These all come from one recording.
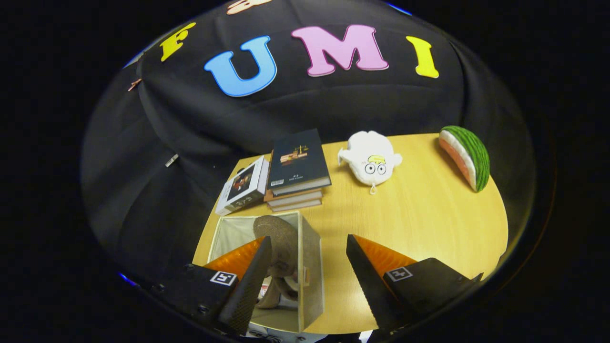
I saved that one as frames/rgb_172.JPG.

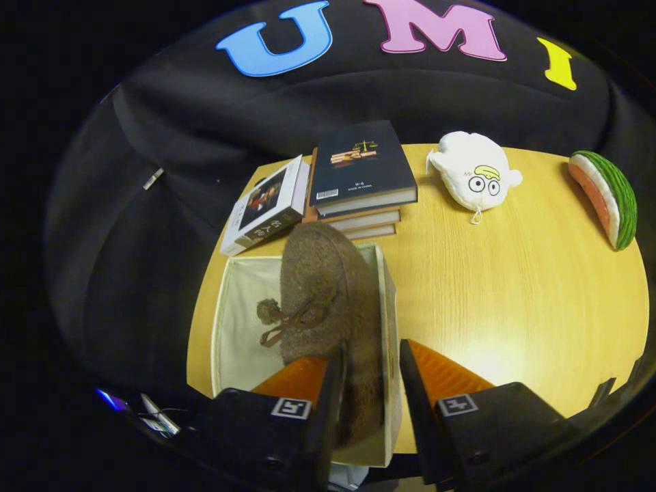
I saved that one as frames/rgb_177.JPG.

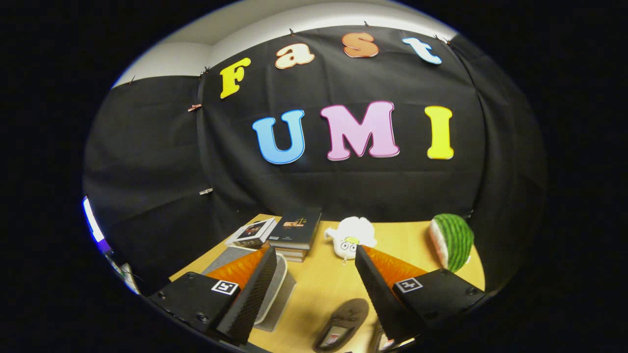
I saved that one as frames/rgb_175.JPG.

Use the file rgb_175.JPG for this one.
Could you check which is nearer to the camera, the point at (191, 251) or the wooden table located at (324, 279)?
The wooden table located at (324, 279)

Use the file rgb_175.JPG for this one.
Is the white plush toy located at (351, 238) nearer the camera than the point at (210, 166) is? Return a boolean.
True

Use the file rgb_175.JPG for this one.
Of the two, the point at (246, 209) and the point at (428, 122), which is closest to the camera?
The point at (428, 122)

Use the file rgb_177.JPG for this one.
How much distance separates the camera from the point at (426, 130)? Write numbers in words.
Fifty-five centimetres

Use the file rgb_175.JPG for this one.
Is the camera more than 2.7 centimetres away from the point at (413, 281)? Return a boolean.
True

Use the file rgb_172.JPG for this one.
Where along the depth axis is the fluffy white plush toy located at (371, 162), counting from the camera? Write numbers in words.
Forty-one centimetres

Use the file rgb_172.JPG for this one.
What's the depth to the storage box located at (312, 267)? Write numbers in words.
Twenty-five centimetres

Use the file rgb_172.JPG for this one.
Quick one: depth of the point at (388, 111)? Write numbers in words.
Sixty centimetres

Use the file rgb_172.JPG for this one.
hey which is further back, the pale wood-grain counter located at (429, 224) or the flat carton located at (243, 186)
The flat carton

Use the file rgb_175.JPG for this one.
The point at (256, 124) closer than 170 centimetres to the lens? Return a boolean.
True

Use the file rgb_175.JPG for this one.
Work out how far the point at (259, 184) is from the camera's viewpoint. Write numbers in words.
Ninety-seven centimetres

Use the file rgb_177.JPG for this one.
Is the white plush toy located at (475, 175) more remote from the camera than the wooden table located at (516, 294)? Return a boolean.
True

